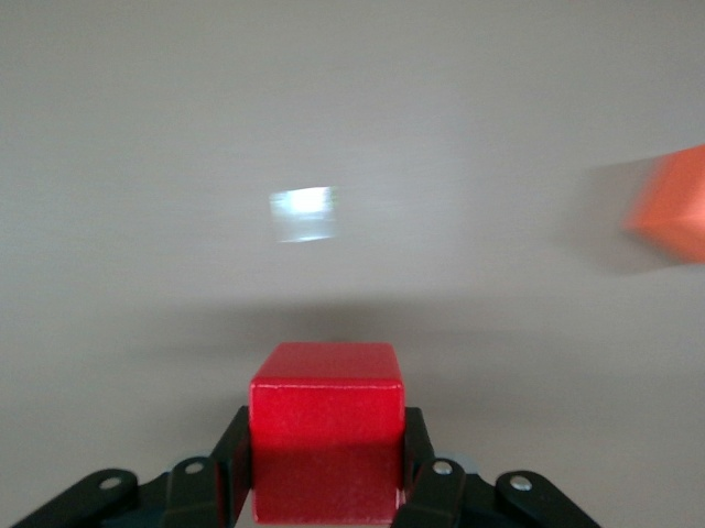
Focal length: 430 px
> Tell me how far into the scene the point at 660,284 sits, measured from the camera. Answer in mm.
about 260 mm
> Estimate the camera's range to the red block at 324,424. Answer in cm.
about 13.8 cm
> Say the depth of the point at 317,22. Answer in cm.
about 24.6 cm
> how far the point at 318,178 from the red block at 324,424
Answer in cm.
about 15.1 cm
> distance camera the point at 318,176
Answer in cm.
about 24.9 cm
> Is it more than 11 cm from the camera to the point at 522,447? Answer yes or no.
yes
